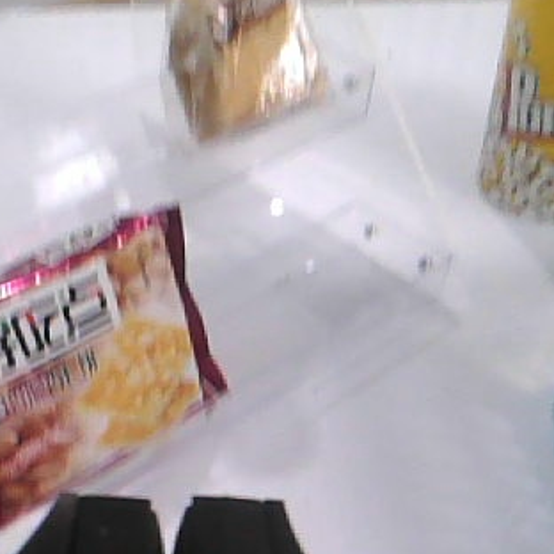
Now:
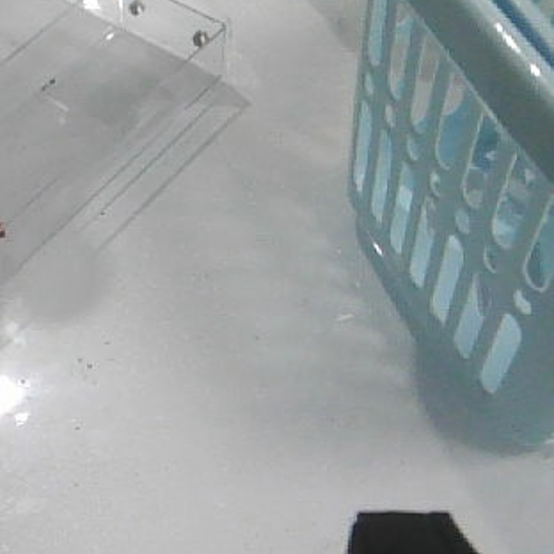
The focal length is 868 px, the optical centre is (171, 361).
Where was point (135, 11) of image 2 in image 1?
[369, 235]
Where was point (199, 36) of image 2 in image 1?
[424, 264]
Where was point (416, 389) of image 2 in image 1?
out of view
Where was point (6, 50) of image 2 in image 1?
[250, 247]
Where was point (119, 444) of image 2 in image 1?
out of view
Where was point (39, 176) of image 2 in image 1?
[265, 353]
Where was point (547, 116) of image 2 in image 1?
out of view
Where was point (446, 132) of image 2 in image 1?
out of view
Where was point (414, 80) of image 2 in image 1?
out of view
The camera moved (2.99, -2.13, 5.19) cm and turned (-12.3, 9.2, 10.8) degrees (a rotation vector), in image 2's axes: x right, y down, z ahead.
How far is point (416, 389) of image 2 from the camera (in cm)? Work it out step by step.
In image 1: out of view, so can't triangulate
Estimated depth ≈ 38.3 cm
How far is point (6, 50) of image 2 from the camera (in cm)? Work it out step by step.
In image 1: (250, 247)
Lens distortion: small
Corrected for the turn = (250, 247) rotated by (12.3, -9.2, -10.8) degrees = (69, 49)
Shift in x = 69 - 6 = 63 px
Pixels from centre = 69 - 171 = -102 px
Depth = (focal length * move right - pixels from centre * move ahead) / shift = (868 * 2.99 - (-102) * 5.19) / 63 = (2595.32 - (-529.38)) / 63 = 3124.7 / 63 = 49.6 cm
